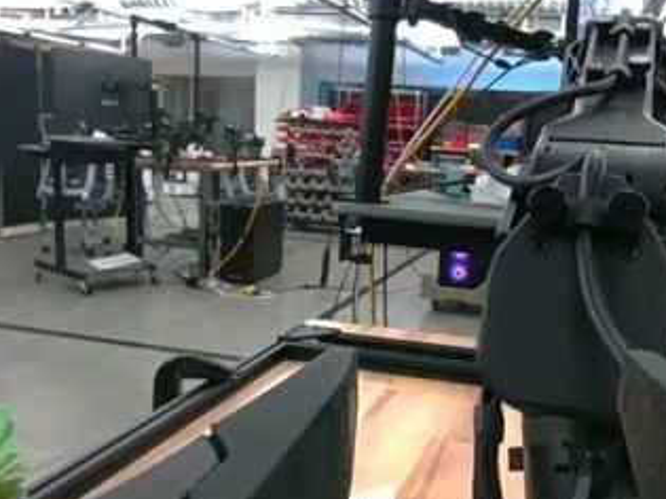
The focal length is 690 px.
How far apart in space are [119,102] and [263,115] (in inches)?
46.10

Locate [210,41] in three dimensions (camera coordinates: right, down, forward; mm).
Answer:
(-926, -1614, 5507)

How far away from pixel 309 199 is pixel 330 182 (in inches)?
8.21

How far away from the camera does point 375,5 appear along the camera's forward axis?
3.759 feet

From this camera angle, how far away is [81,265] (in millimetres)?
4439

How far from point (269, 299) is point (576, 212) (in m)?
3.88

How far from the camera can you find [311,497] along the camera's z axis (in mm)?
80

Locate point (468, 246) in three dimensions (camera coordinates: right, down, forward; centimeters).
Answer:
(22.7, -0.5, 112.3)

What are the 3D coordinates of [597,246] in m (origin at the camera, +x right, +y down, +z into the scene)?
(0.076, -0.001, 0.190)

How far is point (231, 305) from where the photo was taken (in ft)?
12.80

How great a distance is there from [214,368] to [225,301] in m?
3.31

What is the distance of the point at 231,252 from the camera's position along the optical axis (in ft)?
14.73

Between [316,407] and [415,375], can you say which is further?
[415,375]

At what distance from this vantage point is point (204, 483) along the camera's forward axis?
0.07m

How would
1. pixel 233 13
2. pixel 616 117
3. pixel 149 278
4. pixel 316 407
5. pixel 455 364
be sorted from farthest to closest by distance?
pixel 233 13
pixel 149 278
pixel 455 364
pixel 616 117
pixel 316 407

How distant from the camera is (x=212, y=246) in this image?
4587mm

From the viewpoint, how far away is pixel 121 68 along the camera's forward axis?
4683mm

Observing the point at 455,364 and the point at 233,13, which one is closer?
the point at 455,364

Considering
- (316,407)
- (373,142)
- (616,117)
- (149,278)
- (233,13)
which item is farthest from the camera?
(233,13)

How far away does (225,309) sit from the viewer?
3858 millimetres

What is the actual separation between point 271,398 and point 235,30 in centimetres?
562.1

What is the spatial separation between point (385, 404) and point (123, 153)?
4077 millimetres

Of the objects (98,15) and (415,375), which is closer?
(415,375)
